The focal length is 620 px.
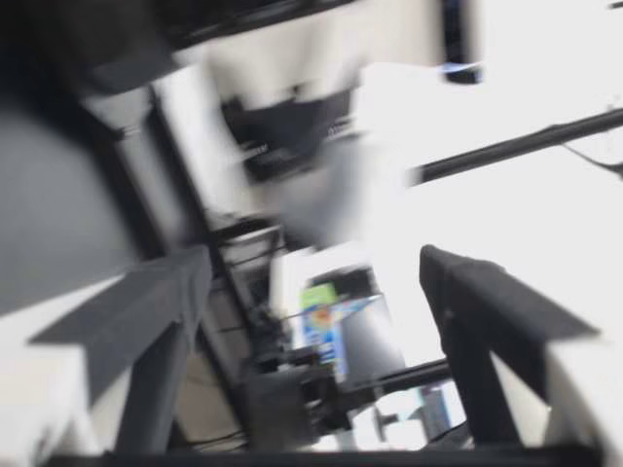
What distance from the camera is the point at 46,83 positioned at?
1.687 feet

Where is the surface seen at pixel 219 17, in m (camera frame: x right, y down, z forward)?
(-0.102, -0.196, 0.570)

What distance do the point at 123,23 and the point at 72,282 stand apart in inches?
9.02

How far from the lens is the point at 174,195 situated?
29.55 inches

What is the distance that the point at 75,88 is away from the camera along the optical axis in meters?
0.541

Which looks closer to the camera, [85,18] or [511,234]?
[85,18]

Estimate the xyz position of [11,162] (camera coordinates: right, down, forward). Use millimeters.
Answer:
(-224, -47, 435)

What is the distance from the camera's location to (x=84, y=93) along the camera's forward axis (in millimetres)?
549

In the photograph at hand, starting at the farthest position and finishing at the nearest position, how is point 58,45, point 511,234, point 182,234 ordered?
point 511,234 → point 182,234 → point 58,45

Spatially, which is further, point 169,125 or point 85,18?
point 169,125

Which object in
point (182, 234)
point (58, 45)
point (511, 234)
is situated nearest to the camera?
point (58, 45)

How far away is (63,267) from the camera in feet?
1.528

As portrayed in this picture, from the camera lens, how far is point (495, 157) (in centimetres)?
78.9

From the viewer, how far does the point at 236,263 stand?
89.7 cm

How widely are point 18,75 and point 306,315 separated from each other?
102.3 cm

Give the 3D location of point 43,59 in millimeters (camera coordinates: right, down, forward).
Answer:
(-241, -143, 520)

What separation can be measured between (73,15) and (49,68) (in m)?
0.051

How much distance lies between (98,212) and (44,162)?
0.079m

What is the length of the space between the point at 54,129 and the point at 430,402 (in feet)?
6.604

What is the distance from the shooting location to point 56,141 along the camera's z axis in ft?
1.666

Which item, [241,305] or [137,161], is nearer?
[137,161]

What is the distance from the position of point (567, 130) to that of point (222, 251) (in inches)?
18.78

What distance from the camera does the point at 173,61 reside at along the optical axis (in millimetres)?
578
